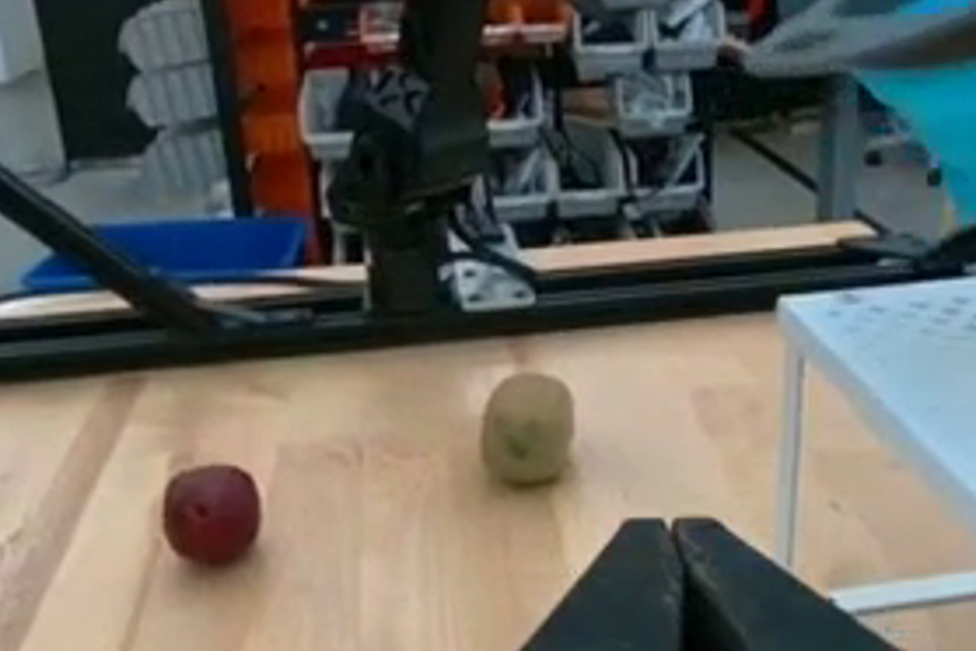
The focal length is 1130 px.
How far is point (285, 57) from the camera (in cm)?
261.2
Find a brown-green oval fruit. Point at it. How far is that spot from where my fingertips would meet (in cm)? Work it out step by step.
Where the fingertips would meet: pixel (665, 560), depth ≈ 10.9 cm
Brown-green oval fruit: pixel (529, 404), depth ≈ 56.7 cm
Ahead = object depth - fingertip depth = 56.7 - 10.9 = 45.8 cm
Right of the fingertips ≈ -2.3 cm
Down from the fingertips ≈ -0.1 cm
Distance = √(ahead² + right² + down²) = √(45.8² + (-2.3)² + (-0.1)²) = 45.9 cm
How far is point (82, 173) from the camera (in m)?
3.892
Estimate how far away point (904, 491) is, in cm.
55.6
